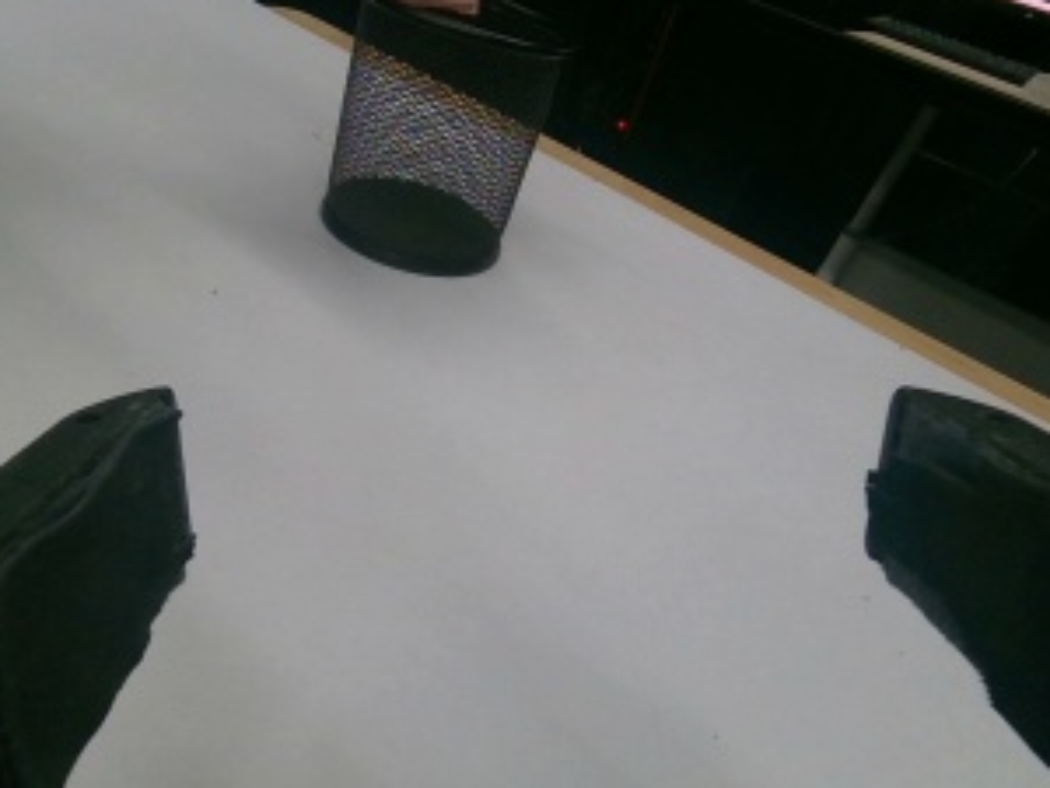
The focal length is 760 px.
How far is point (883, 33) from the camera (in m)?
1.29
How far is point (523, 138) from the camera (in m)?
0.30
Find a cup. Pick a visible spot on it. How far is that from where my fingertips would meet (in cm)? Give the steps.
Where the fingertips would meet: pixel (523, 412), depth ≈ 11.2 cm
Cup: pixel (453, 75), depth ≈ 27.2 cm
Ahead = object depth − fingertip depth = 27.2 − 11.2 = 16.0 cm
Right of the fingertips ≈ -1.3 cm
Down from the fingertips ≈ -11.1 cm
Total distance = √(ahead² + right² + down²) = √(16.0² + (-1.3)² + (-11.1)²) = 19.5 cm
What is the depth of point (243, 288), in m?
0.27
